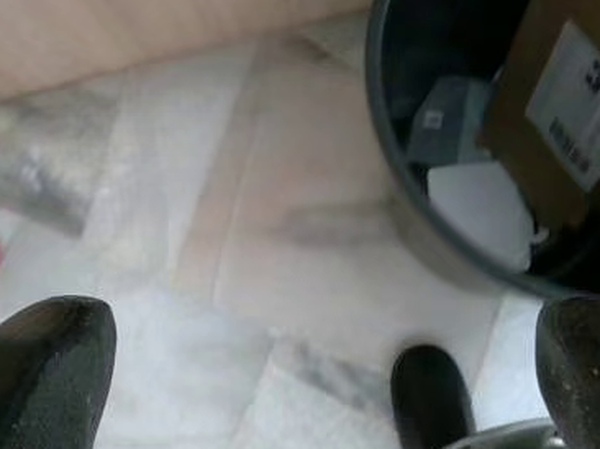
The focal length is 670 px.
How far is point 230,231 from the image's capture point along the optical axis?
0.662 m

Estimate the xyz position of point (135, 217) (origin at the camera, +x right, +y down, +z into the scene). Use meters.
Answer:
(-0.168, -0.007, 0.672)

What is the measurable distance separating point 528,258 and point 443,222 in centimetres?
27.9

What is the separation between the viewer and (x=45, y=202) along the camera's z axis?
0.682 metres

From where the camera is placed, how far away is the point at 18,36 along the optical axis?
1.697ft

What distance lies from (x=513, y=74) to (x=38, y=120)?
0.472m

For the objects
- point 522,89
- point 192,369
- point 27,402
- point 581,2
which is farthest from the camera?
point 192,369

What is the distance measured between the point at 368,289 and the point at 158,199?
0.230 m

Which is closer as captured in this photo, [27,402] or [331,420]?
[27,402]

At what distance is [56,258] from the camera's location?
2.201 feet

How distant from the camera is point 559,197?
1.807 feet

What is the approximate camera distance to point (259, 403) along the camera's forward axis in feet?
2.053

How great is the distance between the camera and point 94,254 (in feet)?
2.193

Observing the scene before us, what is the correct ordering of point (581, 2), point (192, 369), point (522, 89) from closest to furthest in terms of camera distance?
1. point (581, 2)
2. point (522, 89)
3. point (192, 369)

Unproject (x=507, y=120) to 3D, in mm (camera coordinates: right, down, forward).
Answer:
(180, -89, 588)

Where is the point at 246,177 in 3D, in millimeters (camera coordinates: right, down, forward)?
(-54, -46, 670)

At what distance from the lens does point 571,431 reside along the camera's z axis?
0.295 ft

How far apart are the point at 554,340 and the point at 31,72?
0.581m

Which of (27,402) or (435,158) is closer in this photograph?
(27,402)

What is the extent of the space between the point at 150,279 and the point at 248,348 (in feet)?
0.399

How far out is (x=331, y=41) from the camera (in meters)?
0.683

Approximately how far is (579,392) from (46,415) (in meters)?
0.067

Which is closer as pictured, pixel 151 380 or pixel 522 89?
pixel 522 89
